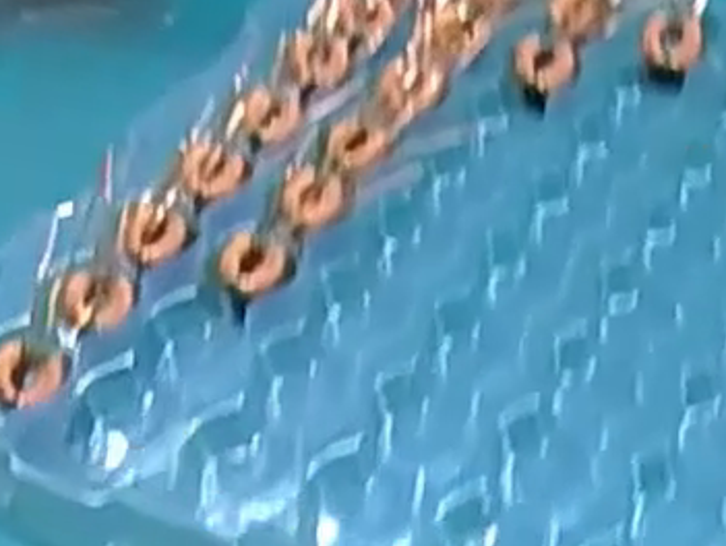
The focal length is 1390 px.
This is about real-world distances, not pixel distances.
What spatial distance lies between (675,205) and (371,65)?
0.117 meters

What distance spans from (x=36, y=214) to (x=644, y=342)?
0.198 meters

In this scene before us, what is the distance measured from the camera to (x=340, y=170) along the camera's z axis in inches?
17.69

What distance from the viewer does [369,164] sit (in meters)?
0.446

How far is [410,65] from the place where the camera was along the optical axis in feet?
1.552

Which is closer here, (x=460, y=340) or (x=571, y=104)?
(x=460, y=340)

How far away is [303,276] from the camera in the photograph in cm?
41.4

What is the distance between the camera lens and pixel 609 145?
0.463m

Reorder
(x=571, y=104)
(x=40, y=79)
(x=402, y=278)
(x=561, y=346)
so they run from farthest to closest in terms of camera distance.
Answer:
1. (x=40, y=79)
2. (x=571, y=104)
3. (x=402, y=278)
4. (x=561, y=346)

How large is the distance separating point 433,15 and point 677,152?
102mm

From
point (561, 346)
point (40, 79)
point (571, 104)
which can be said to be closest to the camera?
point (561, 346)

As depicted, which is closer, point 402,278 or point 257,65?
point 402,278

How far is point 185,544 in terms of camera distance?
0.354 meters

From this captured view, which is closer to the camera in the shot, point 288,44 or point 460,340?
point 460,340

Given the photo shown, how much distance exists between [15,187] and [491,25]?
168 millimetres

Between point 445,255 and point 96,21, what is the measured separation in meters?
0.189

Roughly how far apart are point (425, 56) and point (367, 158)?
0.048m

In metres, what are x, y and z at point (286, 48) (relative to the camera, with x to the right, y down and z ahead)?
(-0.026, -0.076, 0.485)

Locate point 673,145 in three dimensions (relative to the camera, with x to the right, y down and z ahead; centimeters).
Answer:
(10.3, -4.2, 45.8)

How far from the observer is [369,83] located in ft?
1.570

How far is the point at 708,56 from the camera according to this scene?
0.480 meters

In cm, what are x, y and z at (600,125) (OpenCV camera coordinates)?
(8.1, -5.0, 47.1)

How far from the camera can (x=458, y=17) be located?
48.9cm
